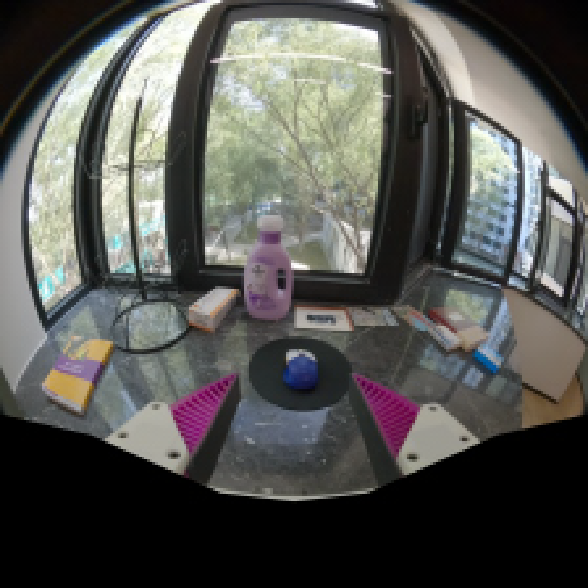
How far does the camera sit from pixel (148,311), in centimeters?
59.9 centimeters
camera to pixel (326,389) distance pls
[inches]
16.4 inches
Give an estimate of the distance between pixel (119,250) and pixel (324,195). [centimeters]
78.1 centimeters
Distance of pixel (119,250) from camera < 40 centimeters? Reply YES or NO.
NO
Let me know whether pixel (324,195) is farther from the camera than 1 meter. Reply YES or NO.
NO
